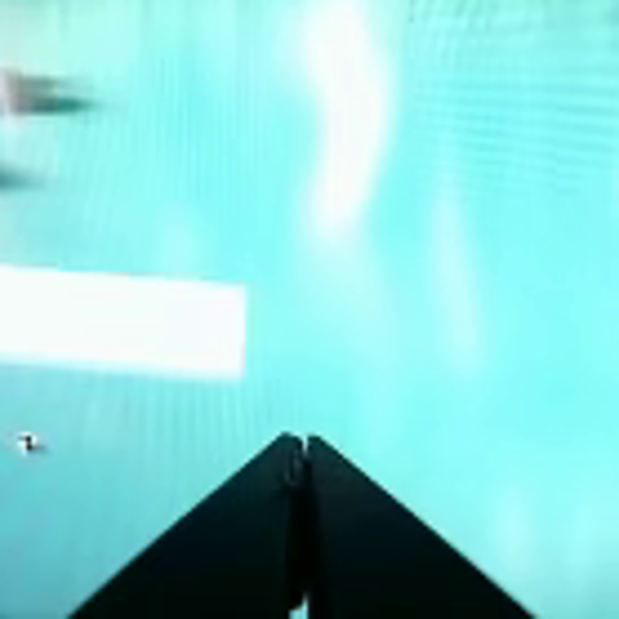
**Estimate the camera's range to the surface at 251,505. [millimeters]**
133 millimeters or so.

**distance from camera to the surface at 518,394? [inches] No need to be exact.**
15 inches or so.

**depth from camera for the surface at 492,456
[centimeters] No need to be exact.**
37 centimeters or so.

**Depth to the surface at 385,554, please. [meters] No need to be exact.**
Its depth is about 0.12 meters.

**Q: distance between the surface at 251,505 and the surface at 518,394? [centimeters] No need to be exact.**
Roughly 25 centimeters in a straight line.

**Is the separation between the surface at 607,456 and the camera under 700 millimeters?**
Yep

